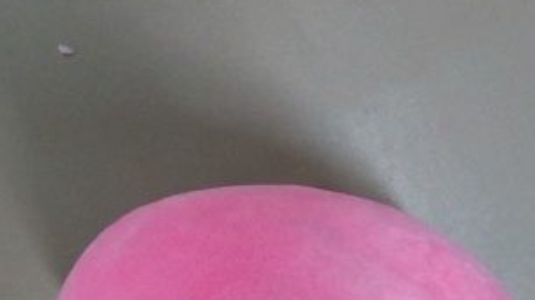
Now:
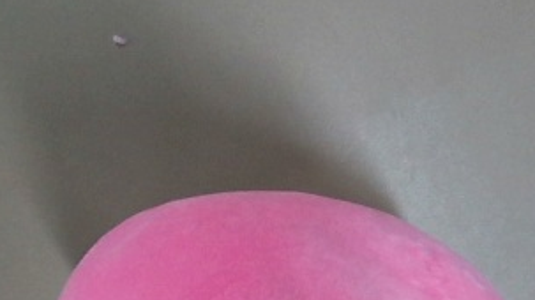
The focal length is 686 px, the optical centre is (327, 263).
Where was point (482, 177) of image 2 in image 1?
[466, 172]
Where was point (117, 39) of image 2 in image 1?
[67, 48]
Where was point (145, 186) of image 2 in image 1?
[111, 198]
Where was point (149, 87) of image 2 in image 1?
[109, 94]
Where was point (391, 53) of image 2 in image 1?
[362, 46]
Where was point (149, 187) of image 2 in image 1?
[114, 200]
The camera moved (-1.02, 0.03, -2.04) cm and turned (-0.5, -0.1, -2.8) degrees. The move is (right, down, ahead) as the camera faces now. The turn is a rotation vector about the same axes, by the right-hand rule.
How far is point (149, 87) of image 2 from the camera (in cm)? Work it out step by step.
In image 1: (109, 94)
Lens distortion: small
Without the rotation = (109, 94) rotated by (0.5, 0.1, 2.8) degrees = (119, 77)
Disparity in x = 119 - 149 = -30 px
Pixels from centre = 119 - 327 = -208 px
Depth = (focal length * move right - pixels from centre * move ahead) / disparity = (686 * (-1.02) - (-208) * (-2.04)) / (-30) = (-699.72 - 424.32) / (-30) = -1124.04 / (-30) = 37.5 cm
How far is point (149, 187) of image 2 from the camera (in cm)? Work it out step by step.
In image 1: (114, 200)
Lens distortion: small
Without the rotation = (114, 200) rotated by (0.5, 0.1, 2.8) degrees = (119, 184)
Disparity in x = 119 - 149 = -30 px
Pixels from centre = 119 - 327 = -208 px
Depth = (focal length * move right - pixels from centre * move ahead) / disparity = (686 * (-1.02) - (-208) * (-2.04)) / (-30) = (-699.72 - 424.32) / (-30) = -1124.04 / (-30) = 37.5 cm
